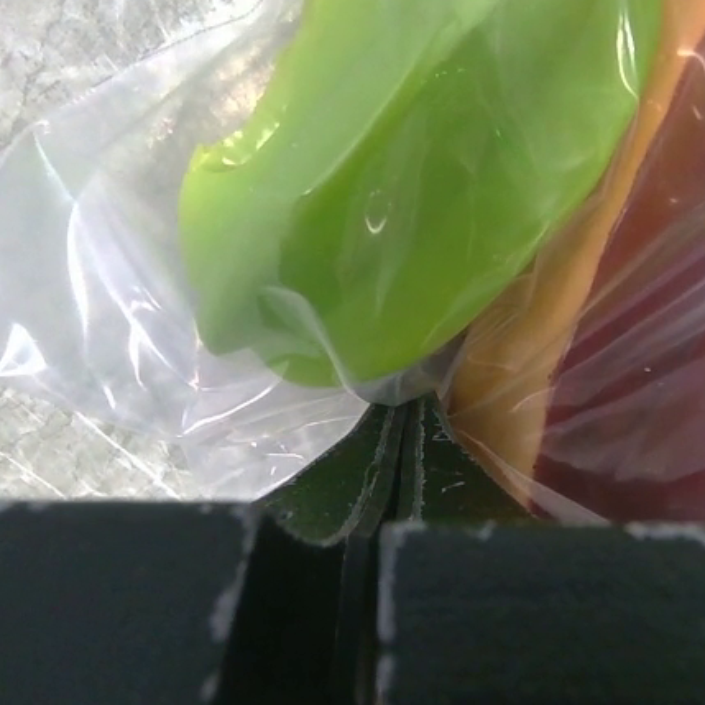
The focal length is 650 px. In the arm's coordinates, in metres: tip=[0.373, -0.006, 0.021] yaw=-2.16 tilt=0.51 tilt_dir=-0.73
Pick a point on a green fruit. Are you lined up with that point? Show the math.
Green fruit: at (350, 211)
Spot straight below the gripper: (410, 369)
Gap right in the image: about -0.011 m
Gap up in the image: about 0.048 m
Image right, in the arm's axes = (cos(yaw), sin(yaw)) = (cos(-2.16), sin(-2.16)) = (-0.556, -0.831)
Image up, in the arm's axes = (-sin(yaw), cos(yaw)) = (0.831, -0.556)
Move = gap right * image right + gap up * image up = -0.011 * (-0.556, -0.831) + 0.048 * (0.831, -0.556) = (0.046, -0.018) m
Goal = tip + move = (0.373, -0.006) + (0.046, -0.018) = (0.419, -0.024) m
Length of the move = sqrt(0.046^2 + (-0.018)^2) = 0.049 m
Lined up (within 0.02 m)? 0.049 >= 0.02, so no
